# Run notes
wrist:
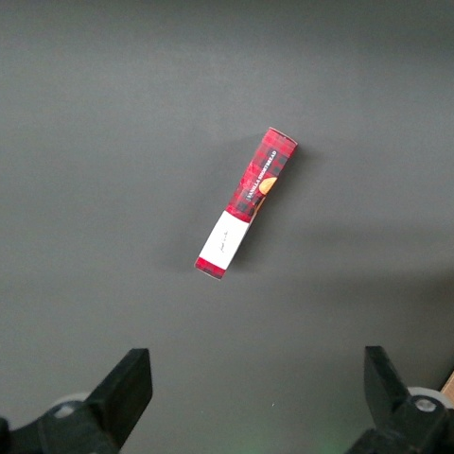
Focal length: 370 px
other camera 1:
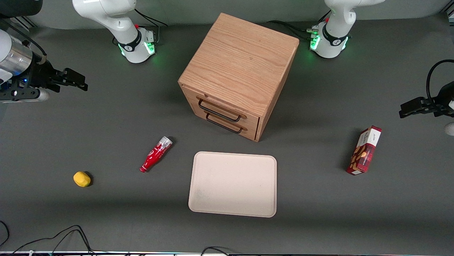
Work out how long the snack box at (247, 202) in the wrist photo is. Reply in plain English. 210mm, roughly.
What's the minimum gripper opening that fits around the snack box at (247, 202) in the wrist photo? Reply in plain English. 37mm or so.
